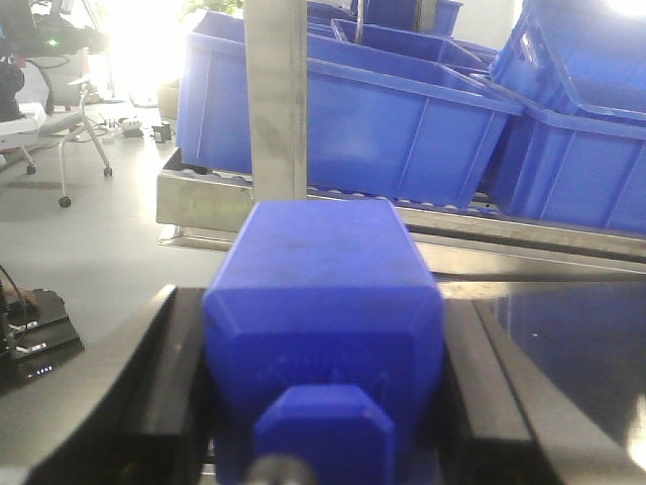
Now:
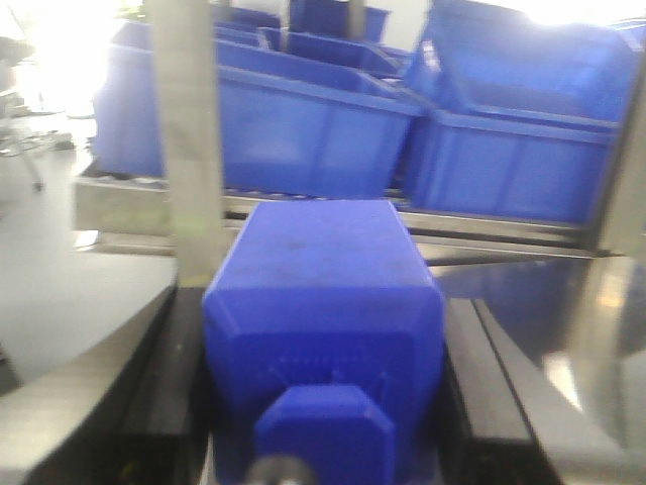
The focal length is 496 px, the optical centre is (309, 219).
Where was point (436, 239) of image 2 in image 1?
[532, 252]
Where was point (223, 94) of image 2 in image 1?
[308, 87]
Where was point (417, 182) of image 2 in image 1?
[511, 187]
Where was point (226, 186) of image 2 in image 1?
[308, 184]
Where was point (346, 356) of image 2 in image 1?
moved
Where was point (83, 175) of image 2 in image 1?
[164, 167]
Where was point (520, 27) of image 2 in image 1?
[628, 20]
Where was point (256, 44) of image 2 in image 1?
[332, 36]
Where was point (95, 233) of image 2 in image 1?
[175, 227]
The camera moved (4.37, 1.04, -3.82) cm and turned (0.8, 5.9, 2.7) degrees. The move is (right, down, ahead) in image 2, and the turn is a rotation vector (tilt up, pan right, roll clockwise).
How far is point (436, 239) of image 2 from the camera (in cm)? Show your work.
Match in image 1: (532, 252)
Lens distortion: small
Without the rotation = (532, 252) rotated by (-0.8, -5.9, -2.7) degrees = (475, 249)
Shift in x = 475 − 436 = 39 px
Pixels from centre = 475 − 309 = 166 px
Depth = (focal length × move right − pixels from centre × move ahead) / shift = (496 × 4.37 − 166 × (-3.82)) / 39 = (2167.52 − (-634.12)) / 39 = 2801.64 / 39 = 71.8 cm
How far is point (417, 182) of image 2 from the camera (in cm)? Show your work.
Match in image 1: (511, 187)
Lens distortion: small
Without the rotation = (511, 187) rotated by (-0.8, -5.9, -2.7) degrees = (452, 187)
Shift in x = 452 − 417 = 35 px
Pixels from centre = 452 − 309 = 143 px
Depth = (focal length × move right − pixels from centre × move ahead) / shift = (496 × 4.37 − 143 × (-3.82)) / 35 = (2167.52 − (-546.26)) / 35 = 2713.78 / 35 = 77.5 cm
